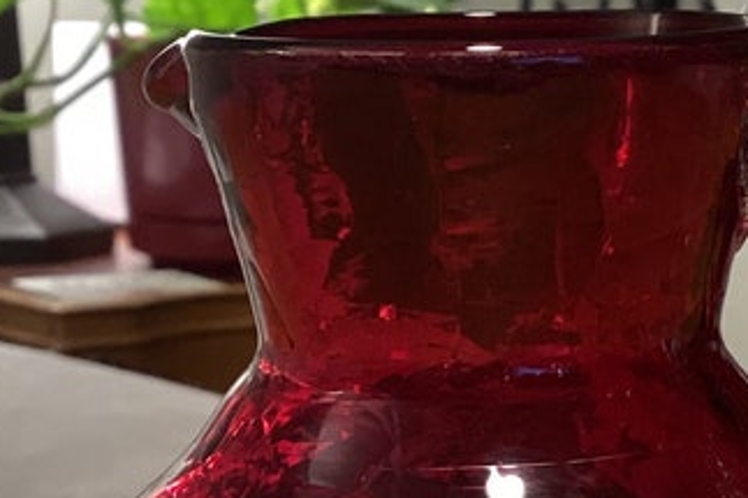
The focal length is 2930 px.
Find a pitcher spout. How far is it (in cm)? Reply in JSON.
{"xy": [170, 84], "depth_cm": 35.3}
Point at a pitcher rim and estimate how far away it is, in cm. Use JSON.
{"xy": [487, 31], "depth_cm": 38.0}
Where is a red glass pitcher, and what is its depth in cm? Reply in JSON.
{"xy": [533, 464], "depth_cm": 33.1}
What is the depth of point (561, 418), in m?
0.335
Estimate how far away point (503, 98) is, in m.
0.326
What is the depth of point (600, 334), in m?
0.338
